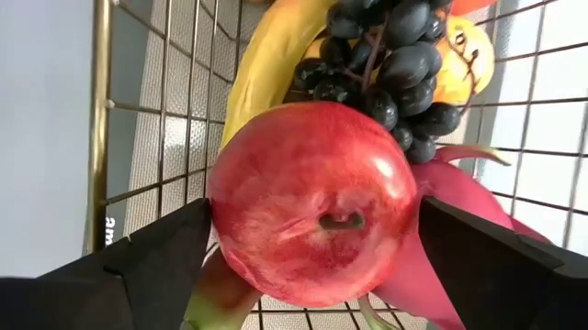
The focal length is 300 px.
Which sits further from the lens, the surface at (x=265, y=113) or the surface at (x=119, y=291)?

the surface at (x=265, y=113)

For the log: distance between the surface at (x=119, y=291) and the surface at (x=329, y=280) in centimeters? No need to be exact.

6 cm

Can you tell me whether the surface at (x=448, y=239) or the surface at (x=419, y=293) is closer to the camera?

the surface at (x=448, y=239)

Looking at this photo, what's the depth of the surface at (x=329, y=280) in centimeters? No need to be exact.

10 cm

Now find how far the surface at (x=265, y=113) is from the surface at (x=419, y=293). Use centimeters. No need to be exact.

11 cm

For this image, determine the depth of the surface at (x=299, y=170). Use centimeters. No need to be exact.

9 cm

